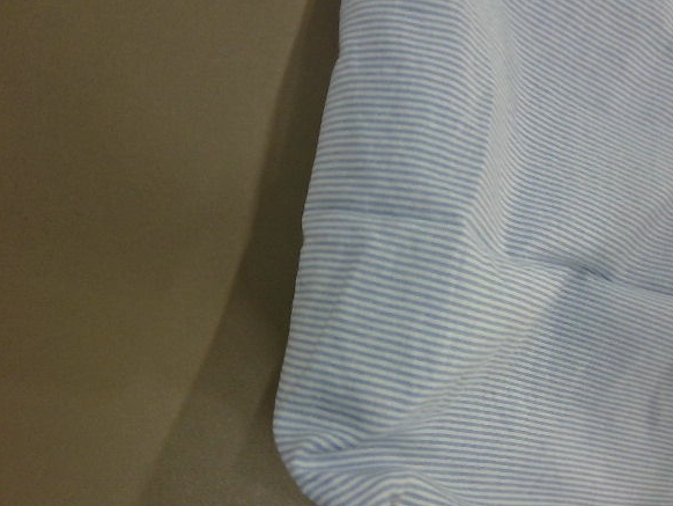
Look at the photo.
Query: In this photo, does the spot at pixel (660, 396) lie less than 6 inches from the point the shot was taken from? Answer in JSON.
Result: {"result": false}
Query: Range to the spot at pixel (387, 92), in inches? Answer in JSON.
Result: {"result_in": 7.3}
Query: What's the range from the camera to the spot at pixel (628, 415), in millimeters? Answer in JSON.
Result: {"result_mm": 245}
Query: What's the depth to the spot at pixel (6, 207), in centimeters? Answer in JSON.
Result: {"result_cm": 16.6}
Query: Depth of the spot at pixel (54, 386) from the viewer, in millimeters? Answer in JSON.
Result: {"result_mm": 173}
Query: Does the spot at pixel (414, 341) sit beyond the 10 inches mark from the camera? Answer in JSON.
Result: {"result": false}
